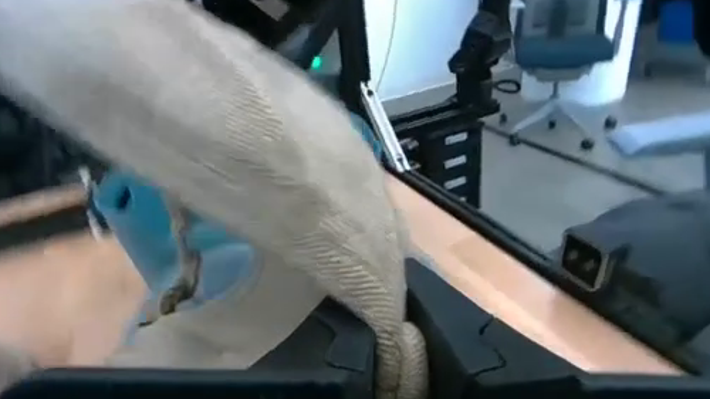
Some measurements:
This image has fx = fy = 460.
From the viewpoint of this photo, point column 467, row 44 is 82 cm away.
From the viewpoint of this photo, point column 78, row 330 is 44 cm away.
From the viewpoint of this photo, point column 663, row 186 is 231 cm away.
